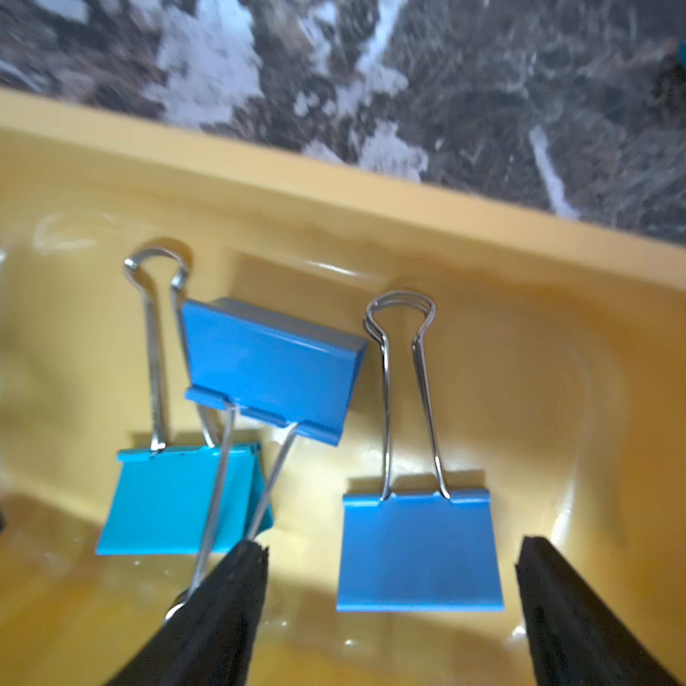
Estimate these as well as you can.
How far away from the fingertips is the blue clip located at (418, 551), in cm? Return JSON. Answer: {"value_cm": 3.7}
